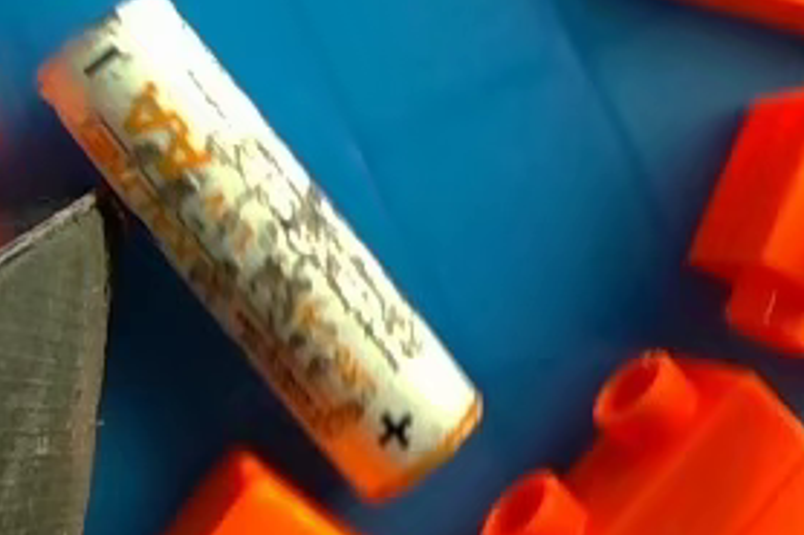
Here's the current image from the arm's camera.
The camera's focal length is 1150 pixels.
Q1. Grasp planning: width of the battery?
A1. 13 mm

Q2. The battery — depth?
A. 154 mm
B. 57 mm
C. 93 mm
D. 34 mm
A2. C.

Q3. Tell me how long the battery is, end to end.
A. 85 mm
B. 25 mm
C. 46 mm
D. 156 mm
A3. C.

